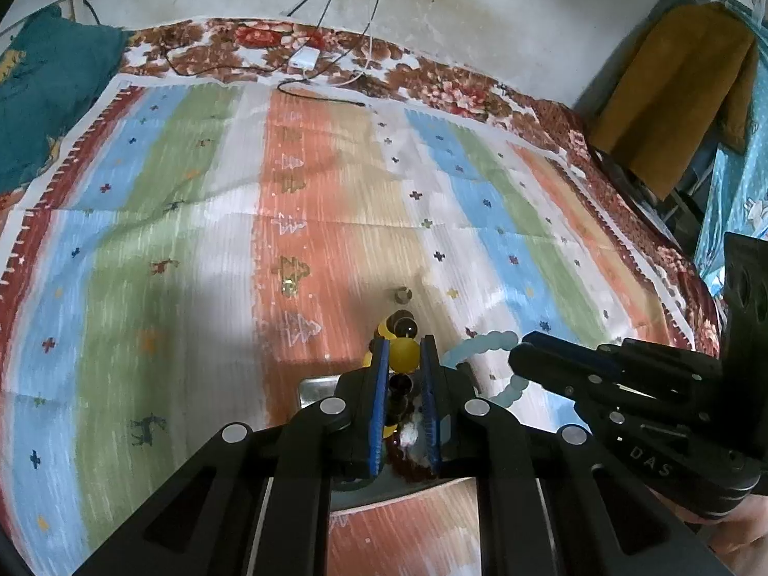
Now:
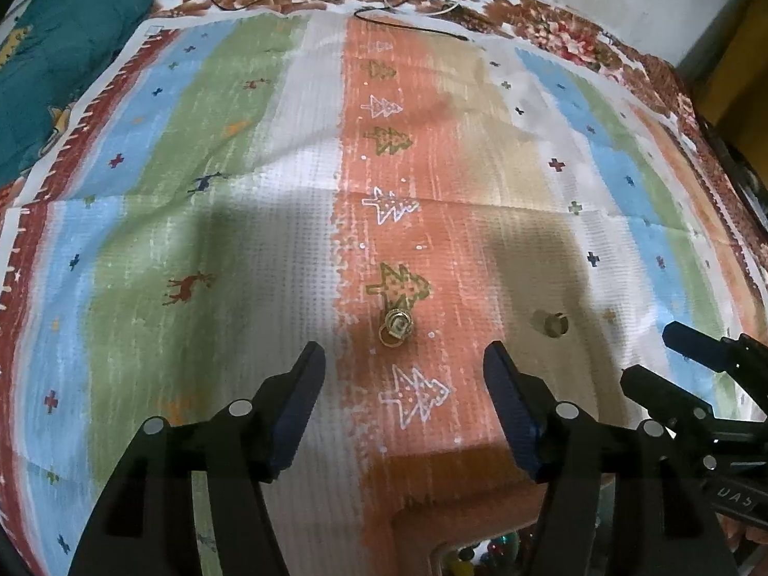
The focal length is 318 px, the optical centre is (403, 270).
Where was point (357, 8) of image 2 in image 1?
[281, 80]
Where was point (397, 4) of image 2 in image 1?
[313, 76]
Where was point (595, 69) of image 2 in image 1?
[483, 119]
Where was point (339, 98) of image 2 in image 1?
[260, 156]
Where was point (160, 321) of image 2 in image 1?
[144, 286]
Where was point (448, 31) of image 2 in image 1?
[349, 99]
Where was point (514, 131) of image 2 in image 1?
[385, 174]
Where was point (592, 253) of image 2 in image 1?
[438, 252]
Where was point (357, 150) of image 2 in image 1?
[269, 190]
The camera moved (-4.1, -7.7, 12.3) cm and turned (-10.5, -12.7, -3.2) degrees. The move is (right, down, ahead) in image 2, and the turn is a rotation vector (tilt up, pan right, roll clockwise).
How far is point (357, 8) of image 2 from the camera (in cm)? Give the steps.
Same point in image 1: (281, 80)
Lens distortion: too large to triangulate
Estimated depth ≈ 42.2 cm
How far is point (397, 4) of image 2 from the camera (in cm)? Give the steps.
Same point in image 1: (313, 76)
Lens distortion: too large to triangulate
Estimated depth ≈ 46.1 cm
